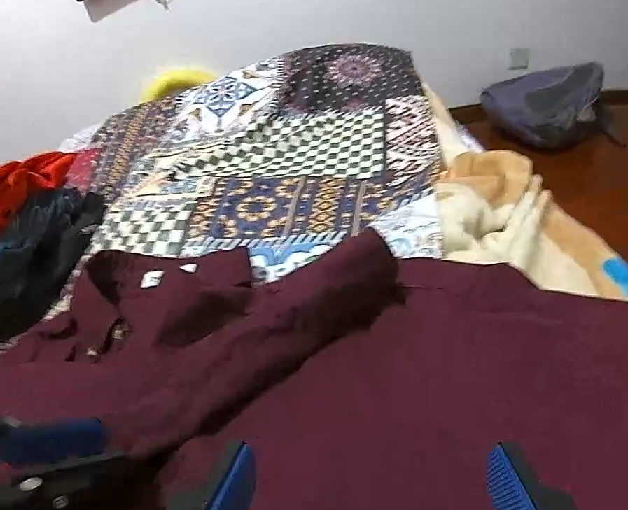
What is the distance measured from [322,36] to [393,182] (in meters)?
1.144

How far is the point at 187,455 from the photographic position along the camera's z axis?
0.188 m

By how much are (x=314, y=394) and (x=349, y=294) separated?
5.8cm

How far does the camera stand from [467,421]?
17.2 centimetres

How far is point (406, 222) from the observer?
0.331 meters

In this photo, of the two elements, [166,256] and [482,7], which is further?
[482,7]

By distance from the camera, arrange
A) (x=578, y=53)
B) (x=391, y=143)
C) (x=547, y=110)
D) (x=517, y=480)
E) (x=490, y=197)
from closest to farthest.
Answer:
(x=517, y=480) → (x=490, y=197) → (x=391, y=143) → (x=547, y=110) → (x=578, y=53)

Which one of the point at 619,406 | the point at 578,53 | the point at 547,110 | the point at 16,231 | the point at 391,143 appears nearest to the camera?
the point at 619,406

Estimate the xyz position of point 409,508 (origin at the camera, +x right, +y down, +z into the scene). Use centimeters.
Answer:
(3.6, 9.8, 14.4)

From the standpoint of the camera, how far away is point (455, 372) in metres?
0.195

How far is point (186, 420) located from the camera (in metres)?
0.201

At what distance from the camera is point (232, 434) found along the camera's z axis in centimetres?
19.2

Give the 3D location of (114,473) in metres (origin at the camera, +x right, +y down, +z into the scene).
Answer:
(-0.089, 0.087, 0.153)

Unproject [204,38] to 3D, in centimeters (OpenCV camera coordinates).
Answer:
(-39.3, -77.2, 134.9)

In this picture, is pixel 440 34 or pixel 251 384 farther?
pixel 440 34

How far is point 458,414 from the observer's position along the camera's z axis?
17.6cm

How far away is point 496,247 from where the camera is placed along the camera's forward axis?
0.967 ft

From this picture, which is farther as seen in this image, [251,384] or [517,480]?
[251,384]

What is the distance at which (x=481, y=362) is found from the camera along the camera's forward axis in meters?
0.198

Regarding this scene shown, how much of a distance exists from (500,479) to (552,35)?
71.98 inches

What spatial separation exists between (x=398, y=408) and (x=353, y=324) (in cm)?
6.1

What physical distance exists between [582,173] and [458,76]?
60.5 cm
